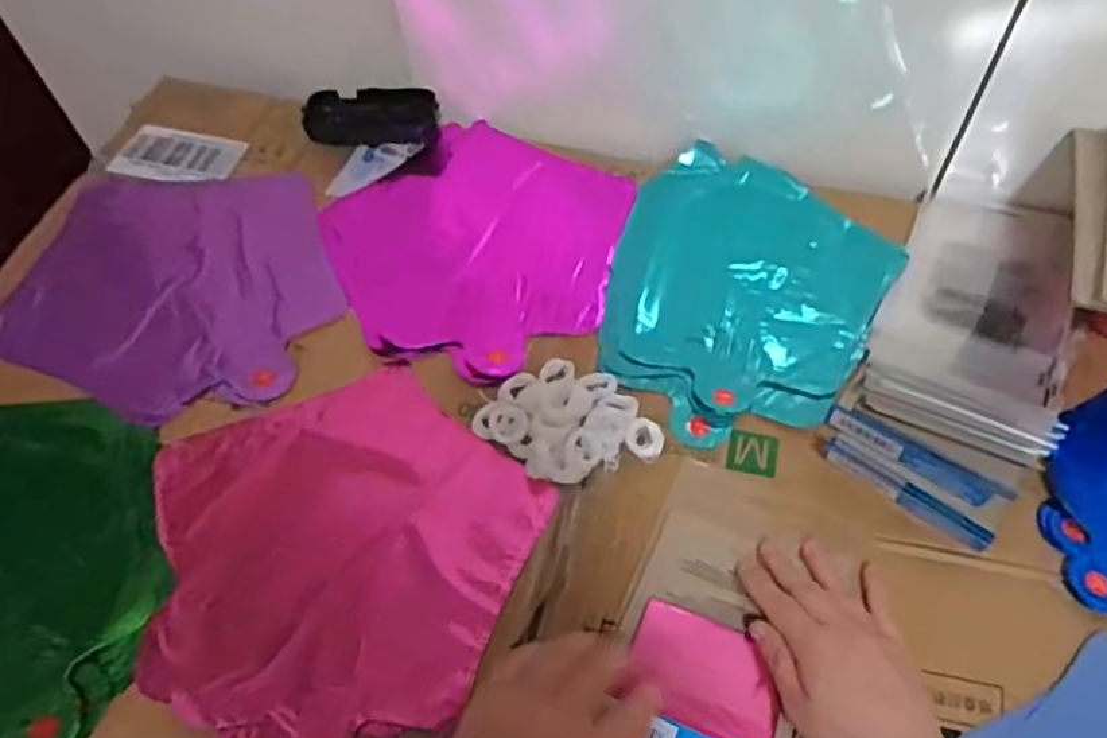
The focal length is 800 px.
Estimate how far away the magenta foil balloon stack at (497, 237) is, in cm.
63.0
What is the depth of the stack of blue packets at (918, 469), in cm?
51.4
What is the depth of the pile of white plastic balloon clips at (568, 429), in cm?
52.6
